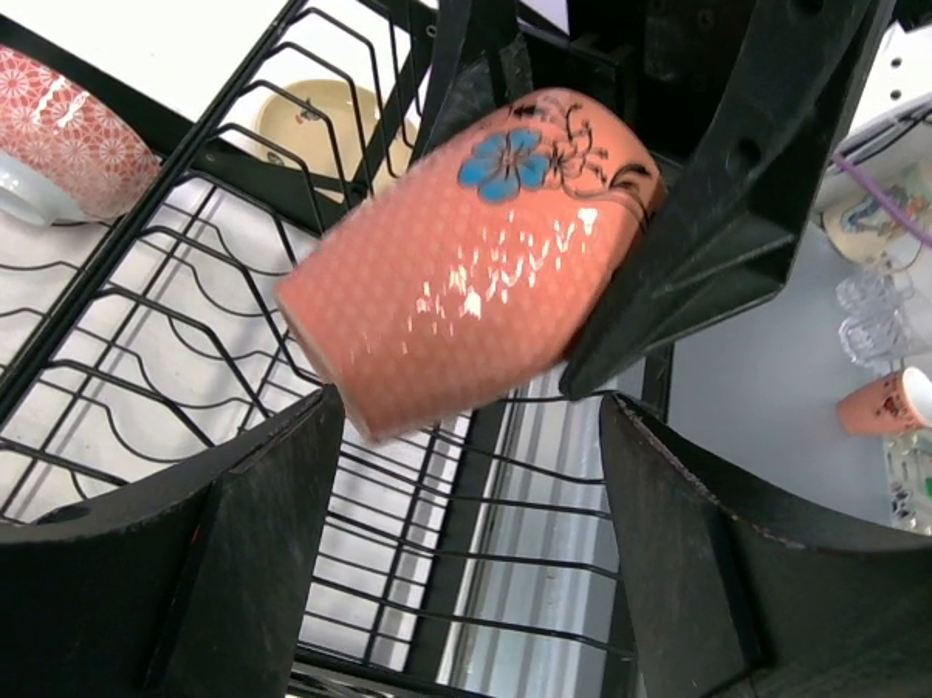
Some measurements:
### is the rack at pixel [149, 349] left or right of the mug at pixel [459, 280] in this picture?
left

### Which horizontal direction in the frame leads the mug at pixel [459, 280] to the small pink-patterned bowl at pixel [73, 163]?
left

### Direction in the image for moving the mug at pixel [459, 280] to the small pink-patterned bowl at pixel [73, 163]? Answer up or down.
up

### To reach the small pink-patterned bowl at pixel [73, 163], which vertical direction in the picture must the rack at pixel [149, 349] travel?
up

